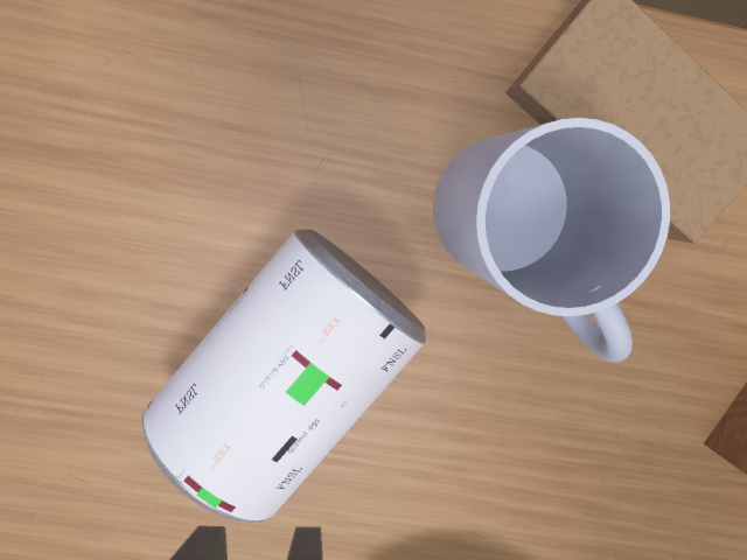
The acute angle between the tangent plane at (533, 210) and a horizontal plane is 0°.
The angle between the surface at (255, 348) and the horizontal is 33°.
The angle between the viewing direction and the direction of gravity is 10°.
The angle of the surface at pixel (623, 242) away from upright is 0°.
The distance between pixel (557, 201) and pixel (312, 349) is 14.7 centimeters.
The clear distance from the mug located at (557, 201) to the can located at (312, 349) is 3.2 centimeters.
